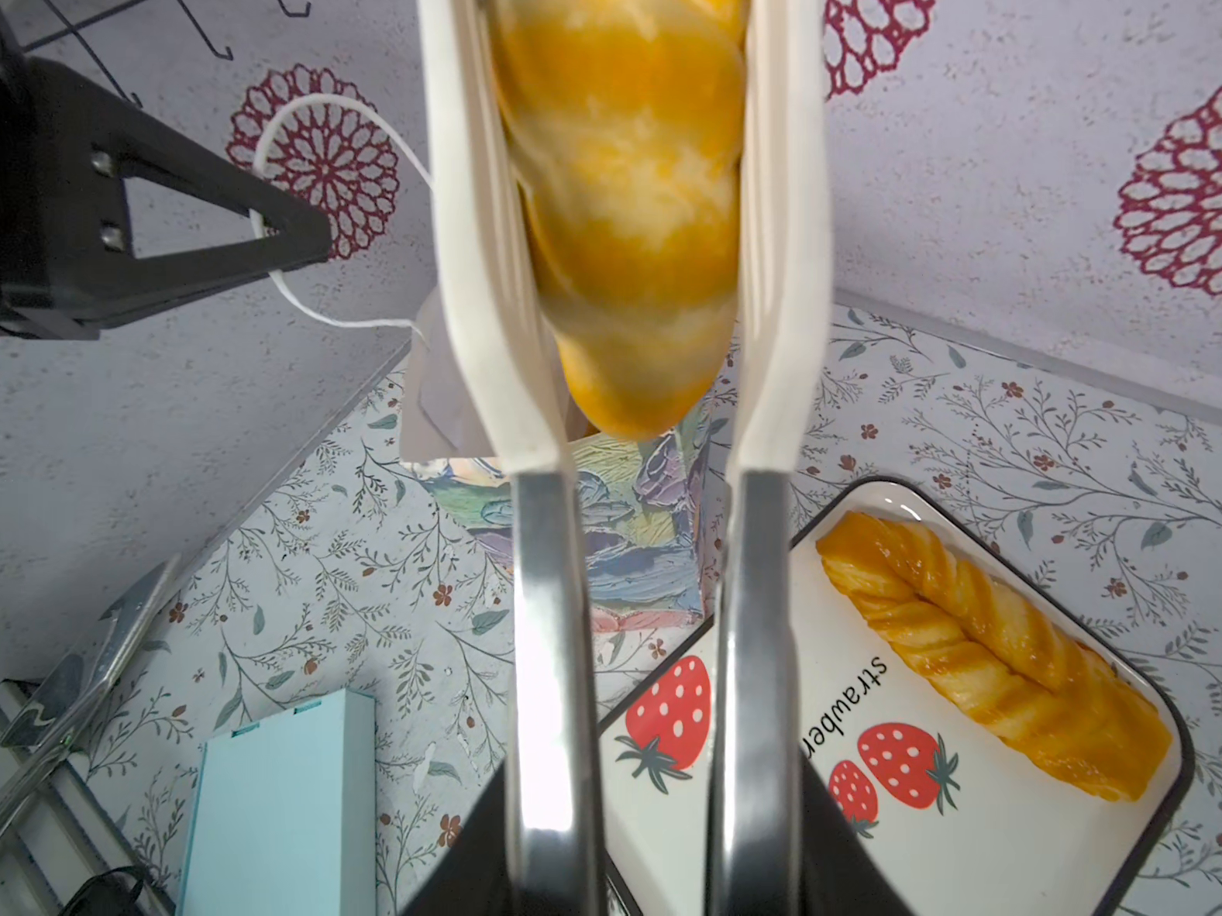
Query: Please report the distance between the lens and the tray. Report lengths in centimeters.
Result: Close to 32.8 cm.
Query: Can the hand, opened 5.9 cm, get around the striped croissant located at (1027, 681)?
Result: nope
Query: What depth does the camera see the striped croissant located at (1027, 681) at? Report lengths in centimeters.
Result: Somewhere near 35.0 cm.
